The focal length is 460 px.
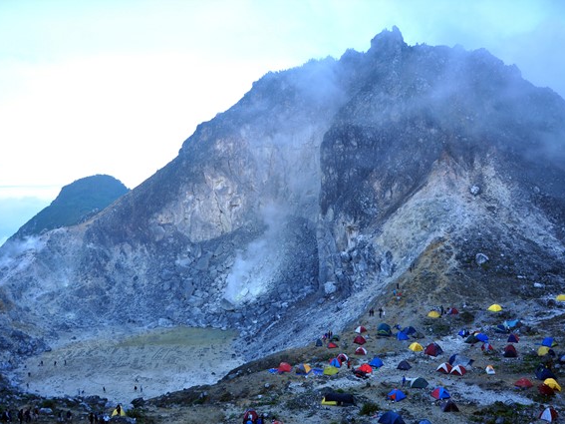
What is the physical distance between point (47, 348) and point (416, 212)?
48.7 metres

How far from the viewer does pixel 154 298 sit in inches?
2833

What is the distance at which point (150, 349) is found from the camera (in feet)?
185

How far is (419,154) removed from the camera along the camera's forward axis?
63604 mm

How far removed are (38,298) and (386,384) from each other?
5860 centimetres

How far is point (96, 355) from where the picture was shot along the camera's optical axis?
5553 cm

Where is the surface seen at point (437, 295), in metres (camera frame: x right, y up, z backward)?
(15.09, -8.14, -45.38)

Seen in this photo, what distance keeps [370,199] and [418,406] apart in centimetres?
3897

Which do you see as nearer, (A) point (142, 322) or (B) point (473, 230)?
(B) point (473, 230)

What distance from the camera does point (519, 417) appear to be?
78.7ft

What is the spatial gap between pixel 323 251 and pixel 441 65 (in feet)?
111

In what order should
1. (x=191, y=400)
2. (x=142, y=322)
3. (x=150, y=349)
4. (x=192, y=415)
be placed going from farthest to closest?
(x=142, y=322), (x=150, y=349), (x=191, y=400), (x=192, y=415)

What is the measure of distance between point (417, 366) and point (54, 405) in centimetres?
2652

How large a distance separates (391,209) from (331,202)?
38.3 feet

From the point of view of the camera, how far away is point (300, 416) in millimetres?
27038

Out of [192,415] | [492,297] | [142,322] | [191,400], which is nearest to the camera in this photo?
[192,415]

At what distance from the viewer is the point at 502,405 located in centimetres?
2562

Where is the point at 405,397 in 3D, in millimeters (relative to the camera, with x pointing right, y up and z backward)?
(7420, -11233, -28265)

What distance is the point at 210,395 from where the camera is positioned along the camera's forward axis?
33596 mm

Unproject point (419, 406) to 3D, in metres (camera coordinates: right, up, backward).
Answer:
(7.89, -11.24, -26.99)

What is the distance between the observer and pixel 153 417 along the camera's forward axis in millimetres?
28249

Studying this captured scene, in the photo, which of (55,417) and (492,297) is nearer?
(55,417)

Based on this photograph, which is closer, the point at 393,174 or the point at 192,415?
the point at 192,415
